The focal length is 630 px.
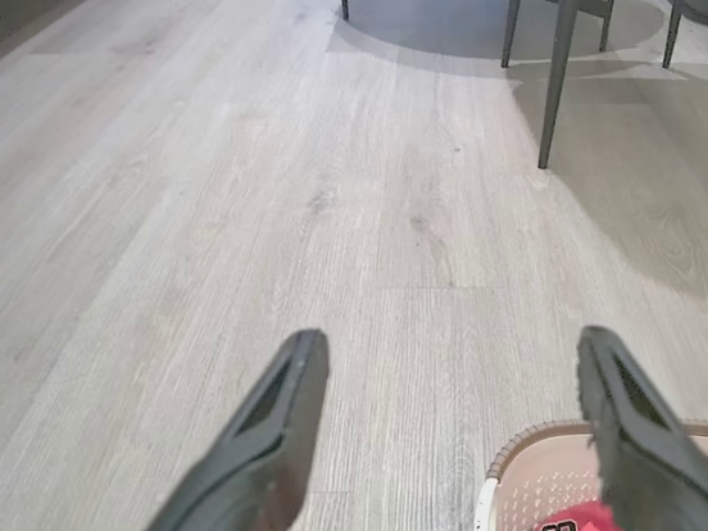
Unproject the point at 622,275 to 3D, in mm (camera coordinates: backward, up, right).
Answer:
(-816, -12, 368)

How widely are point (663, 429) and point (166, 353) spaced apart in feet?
2.535

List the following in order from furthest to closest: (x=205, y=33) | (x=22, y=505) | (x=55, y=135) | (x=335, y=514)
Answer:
(x=205, y=33)
(x=55, y=135)
(x=22, y=505)
(x=335, y=514)

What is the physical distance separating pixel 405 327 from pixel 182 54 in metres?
1.061

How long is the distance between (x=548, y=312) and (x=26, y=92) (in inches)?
47.96

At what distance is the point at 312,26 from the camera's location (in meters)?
1.660

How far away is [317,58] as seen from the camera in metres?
1.491

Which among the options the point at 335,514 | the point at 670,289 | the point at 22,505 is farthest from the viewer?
the point at 670,289

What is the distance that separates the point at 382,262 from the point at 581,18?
3.666 ft

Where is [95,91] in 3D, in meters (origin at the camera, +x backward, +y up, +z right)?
(-1.419, 0.367, -0.534)

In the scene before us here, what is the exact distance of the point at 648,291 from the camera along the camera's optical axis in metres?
0.785

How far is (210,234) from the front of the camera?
984 mm

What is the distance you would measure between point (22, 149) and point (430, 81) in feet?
2.596

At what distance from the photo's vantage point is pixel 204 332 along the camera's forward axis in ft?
2.698

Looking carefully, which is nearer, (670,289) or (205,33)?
(670,289)

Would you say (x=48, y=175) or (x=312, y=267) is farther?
(x=48, y=175)

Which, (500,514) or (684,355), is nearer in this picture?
(500,514)

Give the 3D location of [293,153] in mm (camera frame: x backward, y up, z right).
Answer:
(-1158, 203, -106)

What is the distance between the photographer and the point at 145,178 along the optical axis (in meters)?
1.125

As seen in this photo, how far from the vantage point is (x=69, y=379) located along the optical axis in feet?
2.584

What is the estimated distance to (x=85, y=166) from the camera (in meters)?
1.176

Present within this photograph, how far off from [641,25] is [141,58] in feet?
4.131

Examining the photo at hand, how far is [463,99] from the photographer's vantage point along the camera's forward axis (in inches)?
50.53
